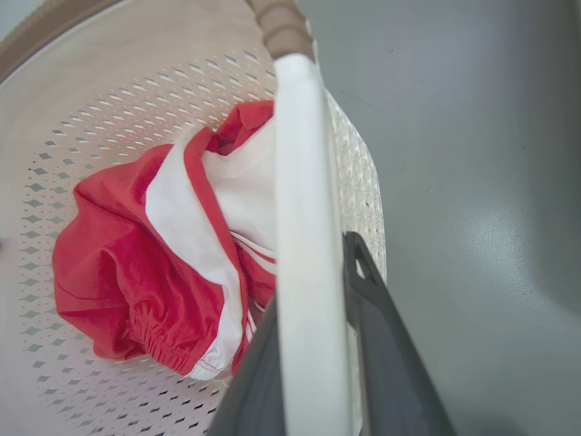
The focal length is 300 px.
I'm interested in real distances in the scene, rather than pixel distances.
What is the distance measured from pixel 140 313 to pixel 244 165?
11.2 cm

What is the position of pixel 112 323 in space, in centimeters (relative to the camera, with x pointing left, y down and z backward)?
(11.7, 7.0, -20.1)

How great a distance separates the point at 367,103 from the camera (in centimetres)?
20.5

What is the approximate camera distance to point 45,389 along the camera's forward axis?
0.604 feet

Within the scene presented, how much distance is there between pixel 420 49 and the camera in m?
0.187

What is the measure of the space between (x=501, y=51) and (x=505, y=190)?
89 mm

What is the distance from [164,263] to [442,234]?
0.588ft

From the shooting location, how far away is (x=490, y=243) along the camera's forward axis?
0.555ft

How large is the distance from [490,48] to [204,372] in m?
0.270

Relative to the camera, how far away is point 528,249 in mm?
163

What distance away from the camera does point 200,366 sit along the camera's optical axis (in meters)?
0.180

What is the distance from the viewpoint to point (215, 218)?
163 millimetres

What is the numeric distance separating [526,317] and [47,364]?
0.317 meters

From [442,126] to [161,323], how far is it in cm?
21.4

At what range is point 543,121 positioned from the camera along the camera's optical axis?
0.530 ft

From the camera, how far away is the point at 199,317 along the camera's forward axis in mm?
186

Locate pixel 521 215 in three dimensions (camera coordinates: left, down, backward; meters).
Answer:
(-0.140, -0.001, -0.163)

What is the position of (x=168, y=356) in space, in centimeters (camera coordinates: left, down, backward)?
(7.3, 8.3, -18.2)
